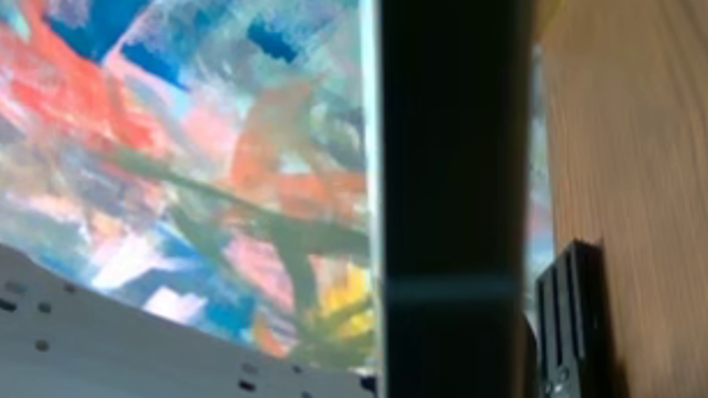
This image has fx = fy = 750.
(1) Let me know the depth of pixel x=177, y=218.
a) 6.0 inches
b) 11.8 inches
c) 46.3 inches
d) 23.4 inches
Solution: c
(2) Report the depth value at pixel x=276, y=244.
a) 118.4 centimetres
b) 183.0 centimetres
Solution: a
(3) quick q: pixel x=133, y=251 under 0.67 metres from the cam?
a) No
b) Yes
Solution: a
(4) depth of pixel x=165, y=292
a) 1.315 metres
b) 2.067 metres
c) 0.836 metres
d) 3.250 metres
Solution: a
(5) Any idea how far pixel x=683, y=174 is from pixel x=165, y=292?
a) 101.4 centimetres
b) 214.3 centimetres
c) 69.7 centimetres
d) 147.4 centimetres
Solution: a
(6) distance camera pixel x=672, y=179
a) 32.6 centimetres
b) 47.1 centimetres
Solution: b
